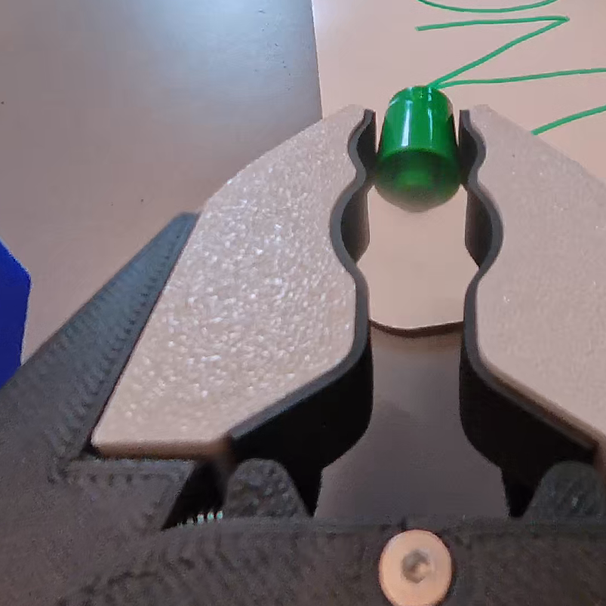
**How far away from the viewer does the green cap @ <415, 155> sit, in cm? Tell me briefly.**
11.4cm, roughly.

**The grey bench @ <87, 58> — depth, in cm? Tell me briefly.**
The grey bench @ <87, 58> sits about 24.5cm away.

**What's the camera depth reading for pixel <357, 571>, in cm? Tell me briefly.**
That's 5.6cm.

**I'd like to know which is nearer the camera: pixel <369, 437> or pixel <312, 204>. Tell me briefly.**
Should be pixel <312, 204>.

